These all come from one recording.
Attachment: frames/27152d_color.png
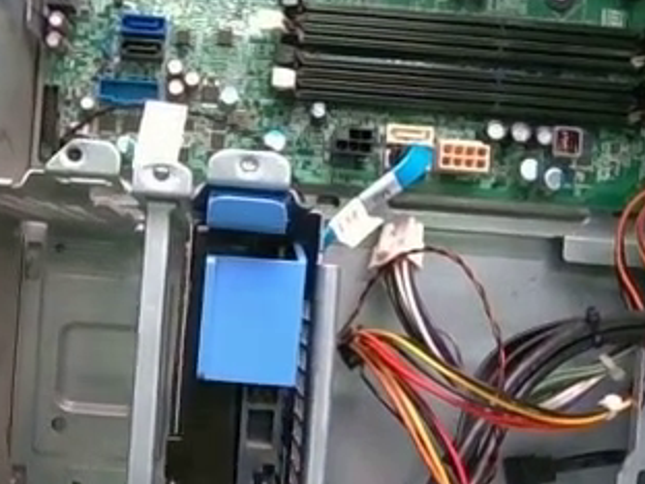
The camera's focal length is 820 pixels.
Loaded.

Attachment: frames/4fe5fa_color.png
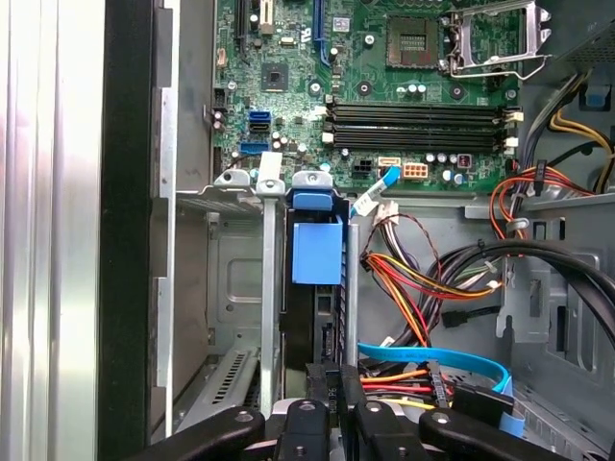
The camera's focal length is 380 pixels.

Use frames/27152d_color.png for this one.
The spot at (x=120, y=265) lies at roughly 31.5 cm from the camera.
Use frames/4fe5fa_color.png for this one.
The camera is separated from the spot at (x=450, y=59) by 29.8 cm.
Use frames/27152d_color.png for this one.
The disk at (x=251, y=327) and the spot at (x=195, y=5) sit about 17.9 cm from each other.
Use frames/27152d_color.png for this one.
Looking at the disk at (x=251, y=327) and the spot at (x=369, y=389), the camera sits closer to the disk at (x=251, y=327).
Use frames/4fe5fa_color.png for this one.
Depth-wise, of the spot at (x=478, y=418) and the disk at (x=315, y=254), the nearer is the spot at (x=478, y=418).
